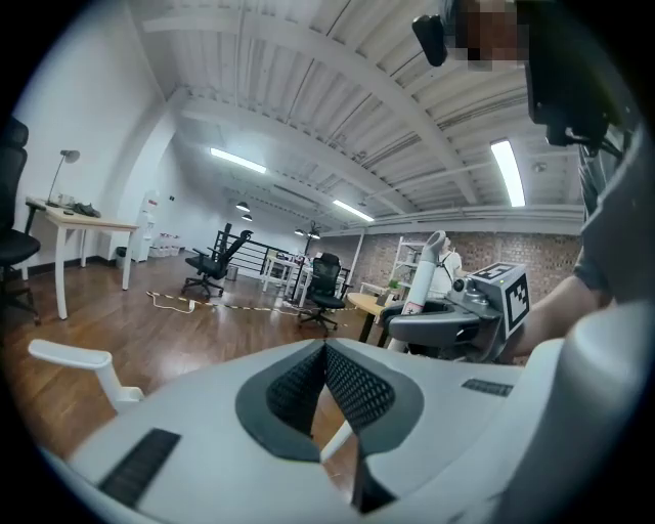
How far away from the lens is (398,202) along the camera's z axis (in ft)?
12.49

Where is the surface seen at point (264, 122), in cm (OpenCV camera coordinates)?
(-120.4, -253.3, 221.1)

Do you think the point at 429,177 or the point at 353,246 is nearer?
the point at 429,177

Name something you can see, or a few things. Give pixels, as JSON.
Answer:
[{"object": "flat white grip", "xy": [73, 356]}, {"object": "thin white rod", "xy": [337, 442]}]

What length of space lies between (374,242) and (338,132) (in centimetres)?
407.0

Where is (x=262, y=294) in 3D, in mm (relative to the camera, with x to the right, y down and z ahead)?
(-1579, 872, 3450)

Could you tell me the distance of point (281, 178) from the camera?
458.6 centimetres

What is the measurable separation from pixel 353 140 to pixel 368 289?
160.83 inches

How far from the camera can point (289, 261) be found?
4137 mm

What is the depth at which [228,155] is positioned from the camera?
106.18 inches

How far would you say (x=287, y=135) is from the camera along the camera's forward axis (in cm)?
243.8

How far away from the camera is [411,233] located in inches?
173.11

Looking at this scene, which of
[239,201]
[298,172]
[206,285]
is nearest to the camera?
[206,285]

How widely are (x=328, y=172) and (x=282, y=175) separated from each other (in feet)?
5.44

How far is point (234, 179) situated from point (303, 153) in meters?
4.35

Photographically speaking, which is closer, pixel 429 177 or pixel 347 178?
pixel 429 177

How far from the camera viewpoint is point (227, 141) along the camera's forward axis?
3.09 m

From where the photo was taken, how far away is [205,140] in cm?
303.1
